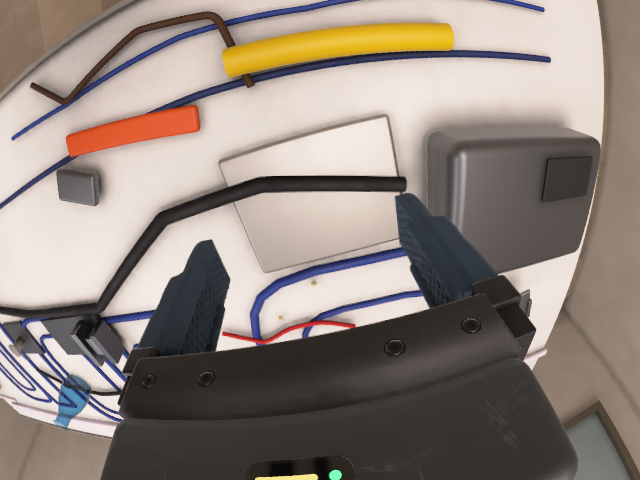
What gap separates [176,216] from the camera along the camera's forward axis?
364 millimetres

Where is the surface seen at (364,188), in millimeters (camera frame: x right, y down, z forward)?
(55, -64, 366)

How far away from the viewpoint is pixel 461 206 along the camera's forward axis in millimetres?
313

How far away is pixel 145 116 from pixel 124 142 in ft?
0.157

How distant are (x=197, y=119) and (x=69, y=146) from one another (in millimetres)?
210

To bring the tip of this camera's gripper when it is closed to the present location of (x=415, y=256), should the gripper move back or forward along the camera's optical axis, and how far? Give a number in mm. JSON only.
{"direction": "back", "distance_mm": 27}

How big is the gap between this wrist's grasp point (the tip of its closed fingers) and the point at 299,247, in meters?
0.262

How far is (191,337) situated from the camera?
104 mm

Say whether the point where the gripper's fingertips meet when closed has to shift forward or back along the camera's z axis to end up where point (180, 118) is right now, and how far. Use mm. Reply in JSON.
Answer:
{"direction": "forward", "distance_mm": 160}

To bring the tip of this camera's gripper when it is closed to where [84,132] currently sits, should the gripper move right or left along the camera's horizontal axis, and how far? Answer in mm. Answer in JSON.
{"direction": "left", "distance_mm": 315}

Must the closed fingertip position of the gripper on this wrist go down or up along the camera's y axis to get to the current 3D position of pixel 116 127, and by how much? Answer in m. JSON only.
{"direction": "up", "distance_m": 0.146}

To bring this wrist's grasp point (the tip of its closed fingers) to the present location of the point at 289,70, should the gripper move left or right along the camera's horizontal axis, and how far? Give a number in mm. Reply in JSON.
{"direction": "left", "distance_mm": 28}

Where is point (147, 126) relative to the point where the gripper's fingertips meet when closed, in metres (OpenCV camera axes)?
(-0.209, -0.142, 0.159)

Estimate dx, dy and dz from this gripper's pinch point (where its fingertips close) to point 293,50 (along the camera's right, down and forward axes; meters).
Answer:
(-0.021, -0.198, 0.115)

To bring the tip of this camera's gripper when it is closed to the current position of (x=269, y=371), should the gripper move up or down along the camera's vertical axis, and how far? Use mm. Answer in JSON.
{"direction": "down", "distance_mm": 29}

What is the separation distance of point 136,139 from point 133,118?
2.8cm

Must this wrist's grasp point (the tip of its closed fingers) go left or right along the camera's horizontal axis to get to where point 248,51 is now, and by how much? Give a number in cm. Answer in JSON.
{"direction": "left", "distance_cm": 6.8}

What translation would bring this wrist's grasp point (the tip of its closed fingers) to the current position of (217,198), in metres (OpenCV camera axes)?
(-0.122, -0.052, 0.205)

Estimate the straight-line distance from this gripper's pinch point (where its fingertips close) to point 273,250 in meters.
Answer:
0.268

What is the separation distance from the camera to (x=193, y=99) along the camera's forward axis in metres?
0.308
